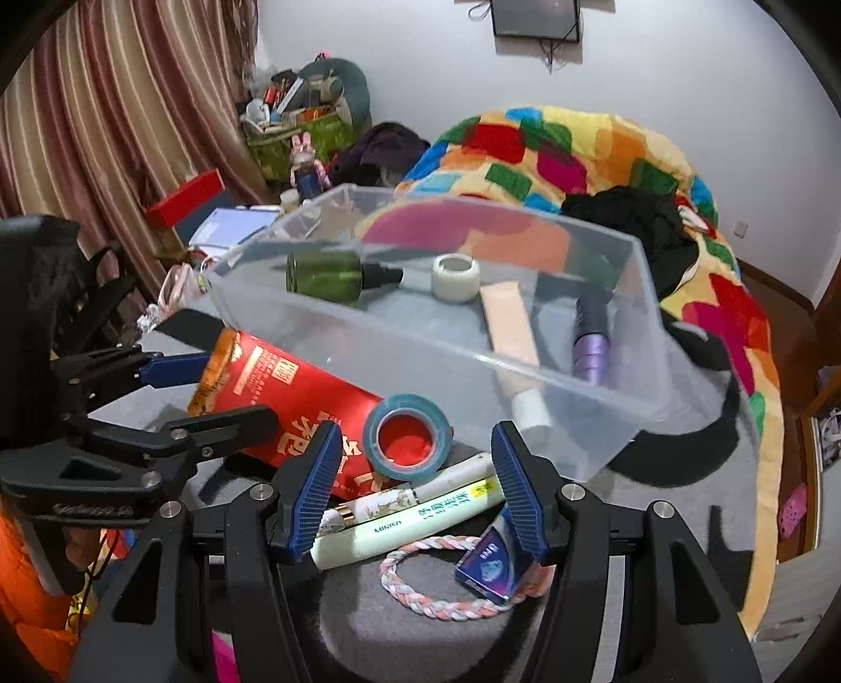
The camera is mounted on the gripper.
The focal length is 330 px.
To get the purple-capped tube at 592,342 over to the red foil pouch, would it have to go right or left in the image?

left

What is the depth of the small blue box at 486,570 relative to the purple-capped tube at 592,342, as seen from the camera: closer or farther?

closer

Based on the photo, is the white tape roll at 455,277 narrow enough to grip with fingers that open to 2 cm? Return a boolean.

false

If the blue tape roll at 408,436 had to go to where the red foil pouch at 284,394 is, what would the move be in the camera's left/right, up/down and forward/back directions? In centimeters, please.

left 6.0 cm; up 1.8 cm; forward 0.2 cm

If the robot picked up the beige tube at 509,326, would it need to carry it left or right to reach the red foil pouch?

left

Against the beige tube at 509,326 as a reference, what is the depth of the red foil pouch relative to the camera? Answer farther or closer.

closer

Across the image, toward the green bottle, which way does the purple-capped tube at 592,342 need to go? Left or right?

left

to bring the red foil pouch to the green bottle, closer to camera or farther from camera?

farther

